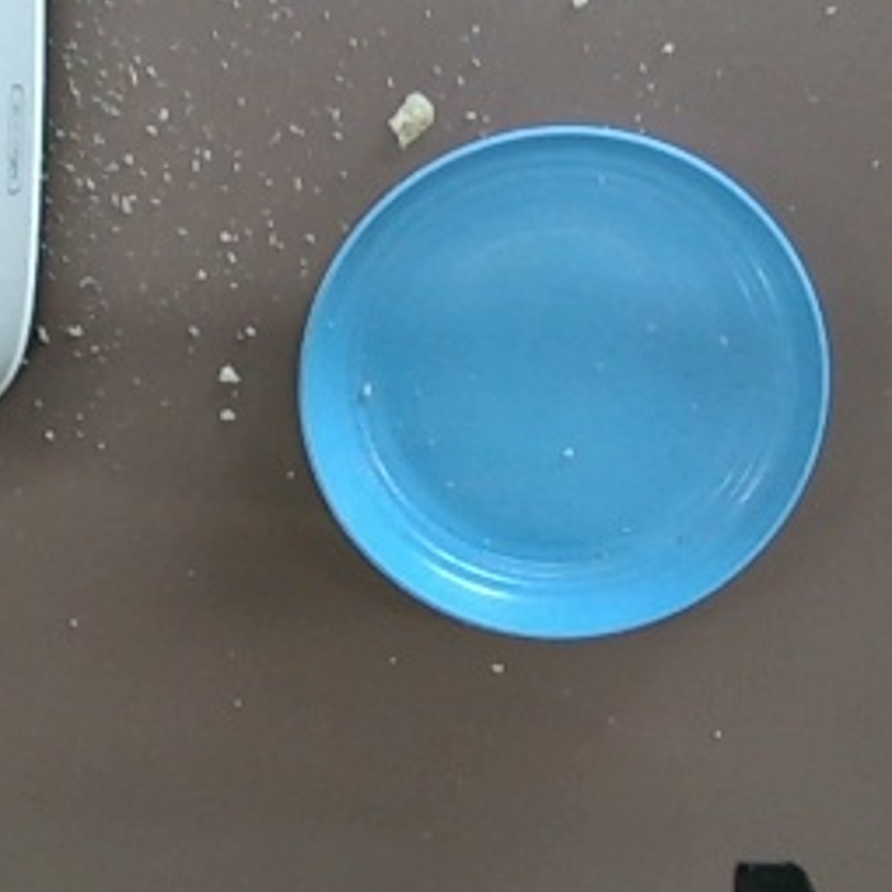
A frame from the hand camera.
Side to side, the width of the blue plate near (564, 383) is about 19.6 cm.
